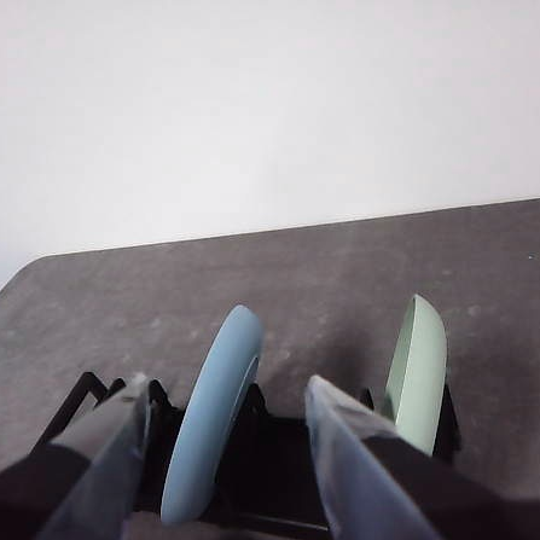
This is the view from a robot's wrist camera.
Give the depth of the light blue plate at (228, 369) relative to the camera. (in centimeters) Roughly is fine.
The depth of the light blue plate at (228, 369) is 41 cm.
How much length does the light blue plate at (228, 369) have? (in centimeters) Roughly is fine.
In real life, the light blue plate at (228, 369) is about 18 cm long.
